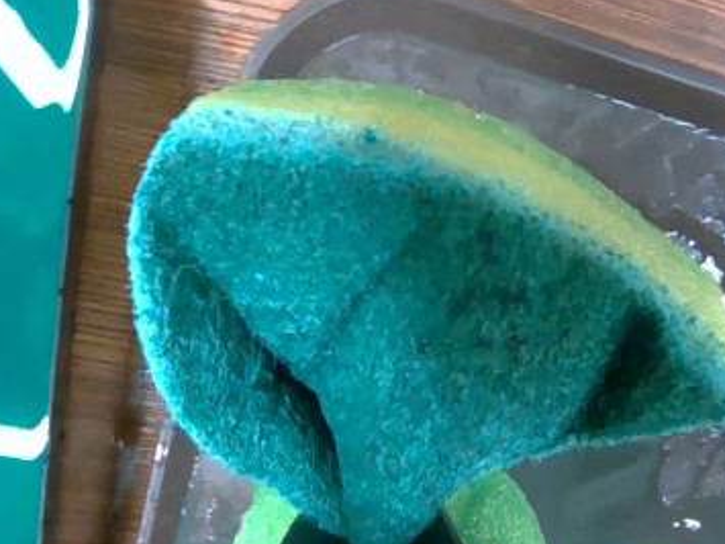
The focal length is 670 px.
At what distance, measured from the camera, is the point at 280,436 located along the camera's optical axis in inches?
2.93

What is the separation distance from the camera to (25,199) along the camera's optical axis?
0.206 meters

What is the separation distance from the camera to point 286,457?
0.244 ft

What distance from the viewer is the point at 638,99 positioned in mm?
214

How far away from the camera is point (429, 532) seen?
75 millimetres

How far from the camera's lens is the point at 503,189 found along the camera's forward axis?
64 mm

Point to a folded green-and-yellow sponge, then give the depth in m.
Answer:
(417,322), 0.069 m

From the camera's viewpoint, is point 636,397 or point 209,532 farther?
point 209,532

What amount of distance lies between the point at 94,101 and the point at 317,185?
16.2 centimetres

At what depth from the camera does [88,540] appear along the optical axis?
0.800ft

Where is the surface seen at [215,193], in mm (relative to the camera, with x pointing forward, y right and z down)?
(67, -15, -8)

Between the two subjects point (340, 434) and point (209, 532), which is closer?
point (340, 434)

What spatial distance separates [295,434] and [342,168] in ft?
0.101

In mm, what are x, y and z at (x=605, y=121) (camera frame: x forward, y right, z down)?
(216, 80, -49)

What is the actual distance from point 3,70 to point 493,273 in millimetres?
184

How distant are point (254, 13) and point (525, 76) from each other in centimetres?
8.6

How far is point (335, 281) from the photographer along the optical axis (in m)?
0.069

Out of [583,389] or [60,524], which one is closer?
[583,389]
